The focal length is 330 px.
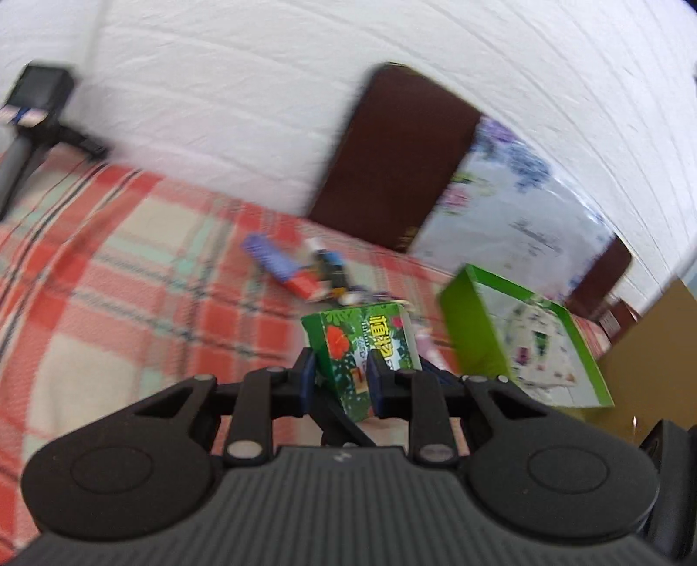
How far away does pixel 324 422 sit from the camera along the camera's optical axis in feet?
0.444

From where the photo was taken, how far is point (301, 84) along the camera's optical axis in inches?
13.34

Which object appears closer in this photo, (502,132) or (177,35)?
(177,35)

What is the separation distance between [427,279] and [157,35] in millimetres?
500

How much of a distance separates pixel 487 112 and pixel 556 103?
0.138 meters

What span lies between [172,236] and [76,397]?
19.3 cm

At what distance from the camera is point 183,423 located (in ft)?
0.219

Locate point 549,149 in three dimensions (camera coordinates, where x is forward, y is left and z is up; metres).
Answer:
(0.420, -0.344, 0.216)

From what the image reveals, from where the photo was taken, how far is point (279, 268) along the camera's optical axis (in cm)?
29.2

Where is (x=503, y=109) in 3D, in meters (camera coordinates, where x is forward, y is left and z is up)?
(0.376, -0.235, 0.245)

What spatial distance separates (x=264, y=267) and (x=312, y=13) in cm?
30.2

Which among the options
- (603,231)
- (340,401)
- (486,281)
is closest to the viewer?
(340,401)

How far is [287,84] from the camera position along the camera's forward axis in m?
0.337

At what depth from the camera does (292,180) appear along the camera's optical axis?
0.426 metres

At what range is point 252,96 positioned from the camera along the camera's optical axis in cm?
34.1

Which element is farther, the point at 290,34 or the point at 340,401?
the point at 290,34

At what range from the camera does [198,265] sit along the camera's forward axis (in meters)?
0.290

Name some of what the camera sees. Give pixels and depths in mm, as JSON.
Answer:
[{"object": "dark brown board", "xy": [392, 161], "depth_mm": 405}, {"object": "red plaid cloth", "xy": [109, 270], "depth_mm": 231}, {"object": "open bright-green tray", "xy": [488, 331], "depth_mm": 319}, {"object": "floral package", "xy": [514, 209], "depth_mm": 464}, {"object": "small green box", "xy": [364, 344], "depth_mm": 145}]
